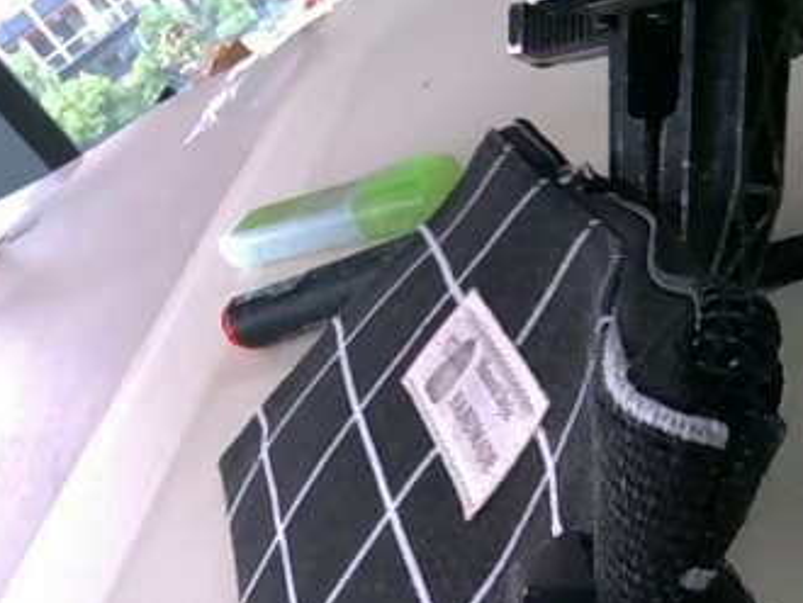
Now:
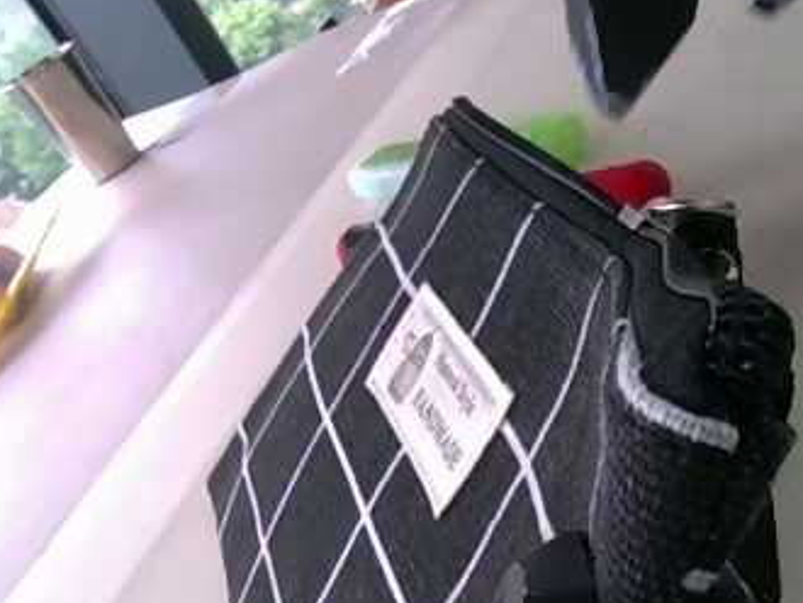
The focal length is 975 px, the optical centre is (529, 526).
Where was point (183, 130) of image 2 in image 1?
[31, 219]
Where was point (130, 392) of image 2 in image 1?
[19, 505]
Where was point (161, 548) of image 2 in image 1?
out of view
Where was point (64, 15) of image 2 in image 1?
out of view
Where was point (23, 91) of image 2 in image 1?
out of view
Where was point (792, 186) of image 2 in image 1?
hidden
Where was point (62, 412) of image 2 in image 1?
out of view
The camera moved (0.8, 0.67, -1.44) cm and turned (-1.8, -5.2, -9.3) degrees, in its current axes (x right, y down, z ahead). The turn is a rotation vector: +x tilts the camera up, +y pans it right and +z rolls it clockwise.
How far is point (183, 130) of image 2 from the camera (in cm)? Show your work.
In image 1: (31, 219)
Lens distortion: small
Corrected for the turn = (31, 219) rotated by (1.8, 5.2, 9.3) degrees = (189, 130)
Parallax in x = 189 - 183 = 6 px, too small to triangulate
Estimated depth ≈ 65.6 cm
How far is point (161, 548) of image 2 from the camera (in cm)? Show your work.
In image 1: out of view, so can't triangulate
Estimated depth ≈ 27.6 cm
